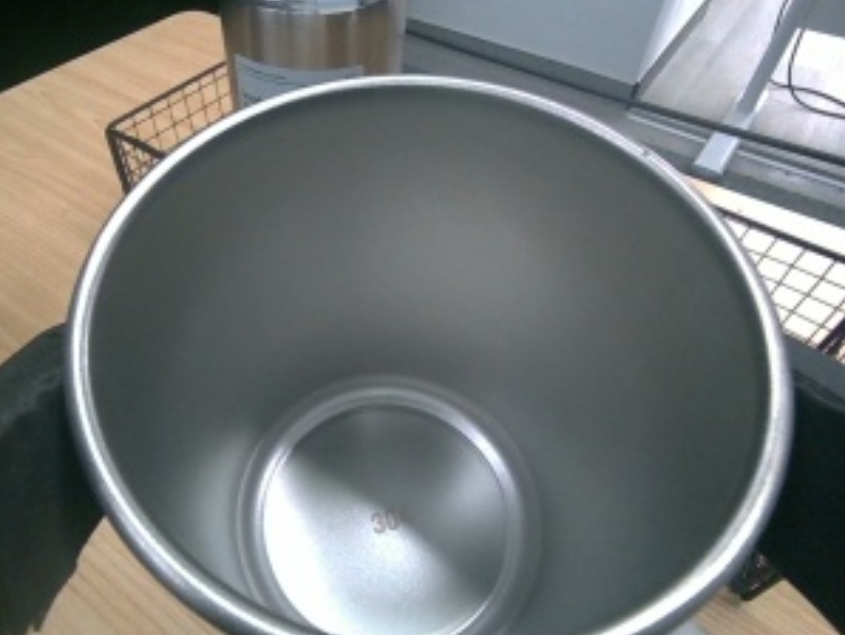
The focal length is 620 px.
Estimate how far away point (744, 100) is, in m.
1.627
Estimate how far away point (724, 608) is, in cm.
24.7
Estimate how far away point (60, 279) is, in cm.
37.3
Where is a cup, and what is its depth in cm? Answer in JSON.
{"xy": [432, 389], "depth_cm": 12.3}
